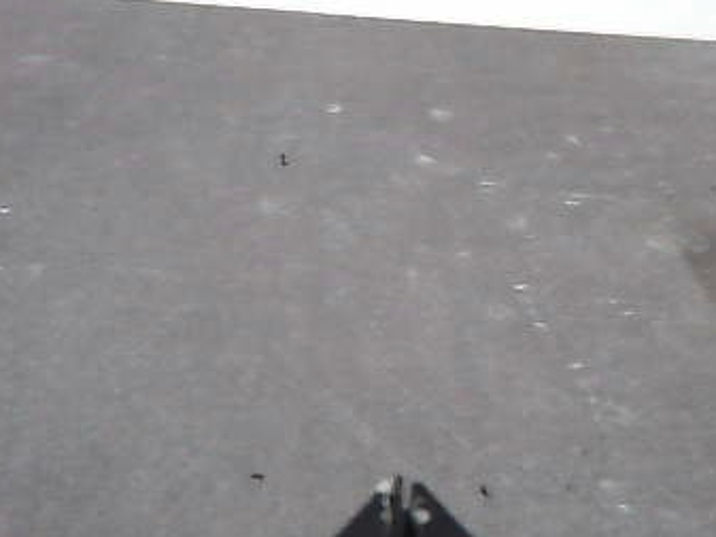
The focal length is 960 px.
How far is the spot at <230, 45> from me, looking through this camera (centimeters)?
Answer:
Its depth is about 66.8 centimeters.
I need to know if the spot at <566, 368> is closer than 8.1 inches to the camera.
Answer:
Nope
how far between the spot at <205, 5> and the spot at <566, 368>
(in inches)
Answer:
It's about 19.1 inches.
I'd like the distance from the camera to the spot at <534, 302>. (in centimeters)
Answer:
Maybe 40.9 centimeters.
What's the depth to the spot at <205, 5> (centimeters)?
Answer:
The spot at <205, 5> sits about 74.4 centimeters away.
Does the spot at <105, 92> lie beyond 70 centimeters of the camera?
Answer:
Nope
